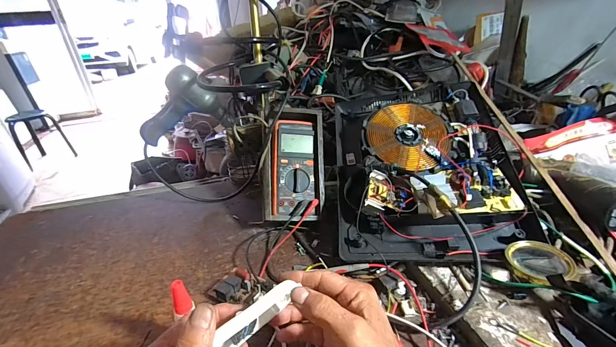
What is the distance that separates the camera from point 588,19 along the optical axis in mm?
679

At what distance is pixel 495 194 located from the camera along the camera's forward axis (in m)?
0.442

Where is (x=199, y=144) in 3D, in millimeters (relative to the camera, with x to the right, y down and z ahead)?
(-751, -200, 2050)

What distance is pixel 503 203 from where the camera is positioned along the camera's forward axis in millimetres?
430

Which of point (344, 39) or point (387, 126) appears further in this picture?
point (344, 39)

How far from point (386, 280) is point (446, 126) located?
31.0 cm

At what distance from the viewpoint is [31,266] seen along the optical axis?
1.486ft

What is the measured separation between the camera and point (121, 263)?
0.460 meters

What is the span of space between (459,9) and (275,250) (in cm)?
98.4

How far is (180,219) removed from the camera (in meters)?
0.558

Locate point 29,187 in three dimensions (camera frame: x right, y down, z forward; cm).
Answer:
(-202.0, 9.9, 214.4)

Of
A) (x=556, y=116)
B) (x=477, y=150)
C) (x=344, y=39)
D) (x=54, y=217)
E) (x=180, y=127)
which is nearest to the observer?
(x=477, y=150)

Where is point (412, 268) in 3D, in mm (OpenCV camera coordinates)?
(153, 139, 432)

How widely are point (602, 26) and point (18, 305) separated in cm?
117.8

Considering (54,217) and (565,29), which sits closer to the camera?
(54,217)

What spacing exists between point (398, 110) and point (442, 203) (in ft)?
0.727

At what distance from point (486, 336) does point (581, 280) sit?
12.4 centimetres

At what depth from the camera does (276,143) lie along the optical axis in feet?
1.747

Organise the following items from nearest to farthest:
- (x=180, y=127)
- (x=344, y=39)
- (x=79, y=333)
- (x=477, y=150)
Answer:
(x=79, y=333)
(x=477, y=150)
(x=344, y=39)
(x=180, y=127)

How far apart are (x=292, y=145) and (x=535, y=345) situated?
0.423m

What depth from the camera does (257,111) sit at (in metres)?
0.610

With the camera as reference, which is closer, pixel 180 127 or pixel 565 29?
pixel 565 29

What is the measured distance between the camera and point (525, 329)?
337mm
